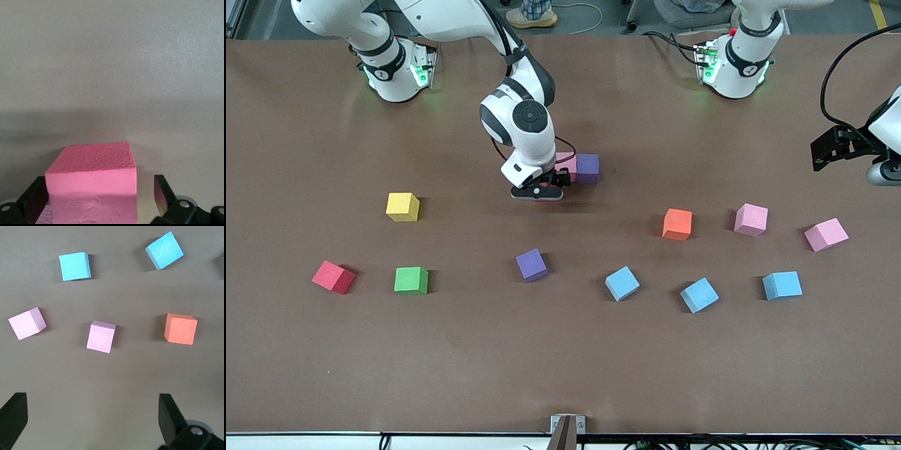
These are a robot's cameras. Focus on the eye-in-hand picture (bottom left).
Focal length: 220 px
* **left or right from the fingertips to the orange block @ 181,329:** right
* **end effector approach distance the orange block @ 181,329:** 15 inches
